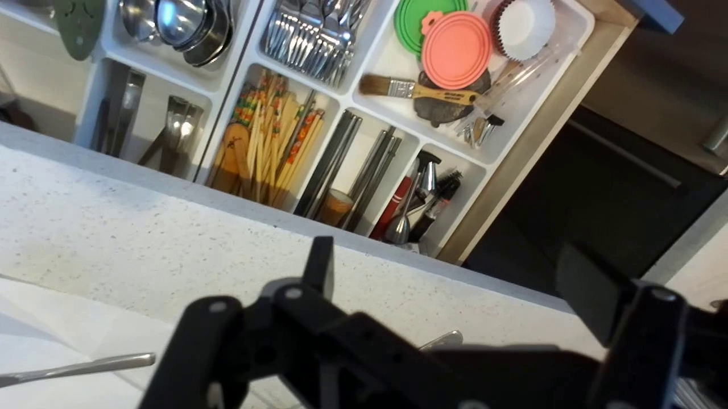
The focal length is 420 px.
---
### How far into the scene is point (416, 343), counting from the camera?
The estimated depth of point (416, 343) from the camera is 57.5 cm.

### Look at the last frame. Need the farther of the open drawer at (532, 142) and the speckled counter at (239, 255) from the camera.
Looking at the open drawer at (532, 142) and the speckled counter at (239, 255), the one further back is the open drawer.

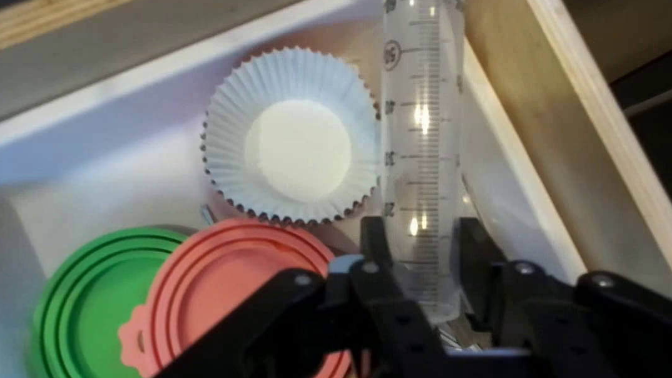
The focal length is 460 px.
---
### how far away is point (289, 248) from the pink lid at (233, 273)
The real-world distance between the pink lid at (233, 273) and point (289, 248) is approximately 2.8 cm.

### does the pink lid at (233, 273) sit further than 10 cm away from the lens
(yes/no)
Yes.

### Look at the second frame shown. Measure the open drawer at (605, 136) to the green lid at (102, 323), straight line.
The vector from the open drawer at (605, 136) to the green lid at (102, 323) has a length of 21.9 cm.

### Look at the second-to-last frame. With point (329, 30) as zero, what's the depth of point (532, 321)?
Point (532, 321) sits deeper in the scene than point (329, 30), by 13.6 cm.

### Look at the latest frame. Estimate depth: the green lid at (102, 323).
Looking through the camera, the green lid at (102, 323) is about 20.6 cm away.

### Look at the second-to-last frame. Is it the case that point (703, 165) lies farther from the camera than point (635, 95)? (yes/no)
No.

